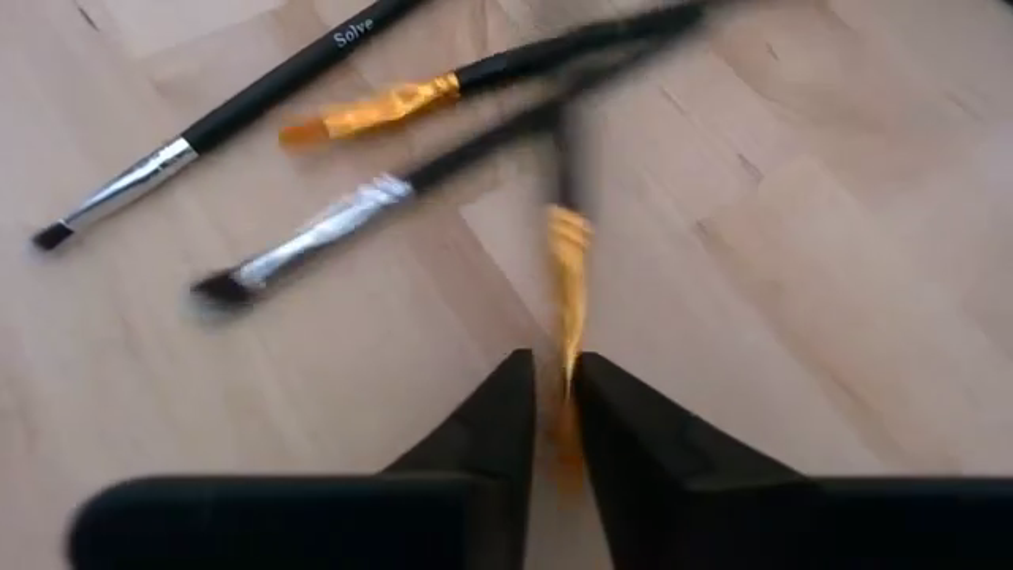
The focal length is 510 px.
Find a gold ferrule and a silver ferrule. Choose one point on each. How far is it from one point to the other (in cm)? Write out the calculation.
Gold ferrule: at (413, 97), depth ~ 11.7 cm
Silver ferrule: at (163, 163), depth ~ 10.7 cm
Offset across the image ~ 5.4 cm
Depth offset = 11.7 - 10.7 = 1.0 cm
Total distance = sqrt(offset across the image**2 + depth offset**2) = sqrt(5.4**2 + 1.0**2) = 5.5 cm
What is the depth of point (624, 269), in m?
0.109
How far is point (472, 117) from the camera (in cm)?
11.8
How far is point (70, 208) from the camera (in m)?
0.103
